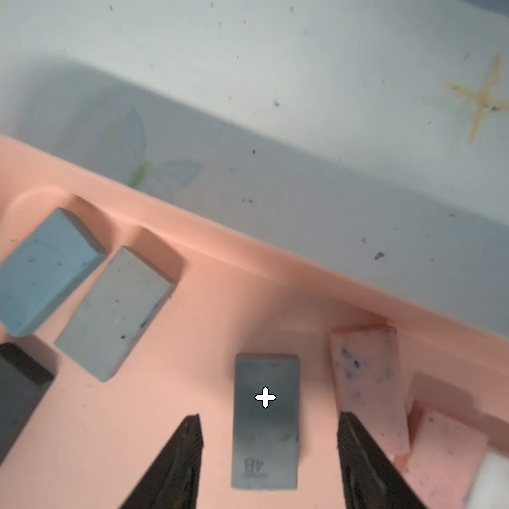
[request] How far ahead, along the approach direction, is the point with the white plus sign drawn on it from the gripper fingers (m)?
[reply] 0.015 m
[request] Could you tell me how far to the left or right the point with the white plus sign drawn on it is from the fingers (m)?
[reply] right: 0.001 m
